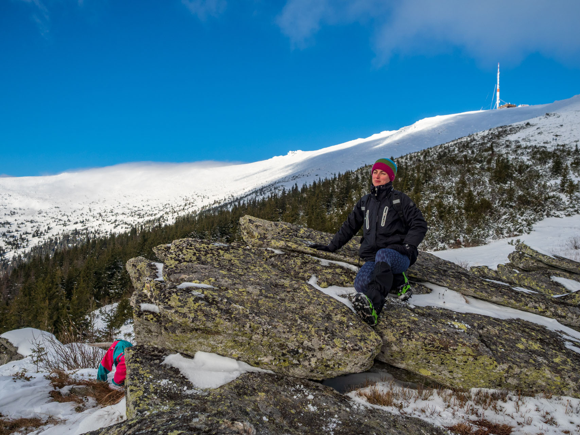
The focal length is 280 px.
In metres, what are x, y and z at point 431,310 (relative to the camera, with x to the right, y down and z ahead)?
(2.75, 1.80, 5.33)

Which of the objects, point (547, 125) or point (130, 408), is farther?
point (547, 125)

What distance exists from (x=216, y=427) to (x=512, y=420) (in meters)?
4.02

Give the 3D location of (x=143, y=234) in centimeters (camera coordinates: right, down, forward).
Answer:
(-3770, 447, 7349)

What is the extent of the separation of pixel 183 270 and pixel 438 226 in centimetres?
3845

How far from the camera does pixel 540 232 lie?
2935 cm

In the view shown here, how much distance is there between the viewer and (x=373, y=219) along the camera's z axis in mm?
5401

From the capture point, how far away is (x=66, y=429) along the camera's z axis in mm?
4172

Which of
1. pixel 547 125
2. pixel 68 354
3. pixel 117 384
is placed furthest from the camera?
pixel 547 125

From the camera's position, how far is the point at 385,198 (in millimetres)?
5409

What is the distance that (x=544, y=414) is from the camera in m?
3.88

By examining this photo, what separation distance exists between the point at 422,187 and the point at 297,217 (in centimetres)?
2392

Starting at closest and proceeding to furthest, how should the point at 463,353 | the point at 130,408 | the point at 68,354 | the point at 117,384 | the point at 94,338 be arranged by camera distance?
the point at 130,408
the point at 463,353
the point at 117,384
the point at 68,354
the point at 94,338

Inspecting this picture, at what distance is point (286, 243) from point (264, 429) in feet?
13.5

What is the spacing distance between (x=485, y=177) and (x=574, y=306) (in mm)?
48685

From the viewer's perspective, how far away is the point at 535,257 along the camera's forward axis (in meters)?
11.5

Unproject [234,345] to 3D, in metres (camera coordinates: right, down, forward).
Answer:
(-0.83, 1.95, 4.28)

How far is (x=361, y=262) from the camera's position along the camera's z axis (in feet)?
21.1

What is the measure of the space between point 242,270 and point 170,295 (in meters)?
1.56

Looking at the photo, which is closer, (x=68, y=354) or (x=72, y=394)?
(x=72, y=394)

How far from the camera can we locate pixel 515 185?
4241 cm

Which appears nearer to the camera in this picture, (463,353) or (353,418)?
(353,418)

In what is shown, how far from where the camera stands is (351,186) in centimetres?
6310
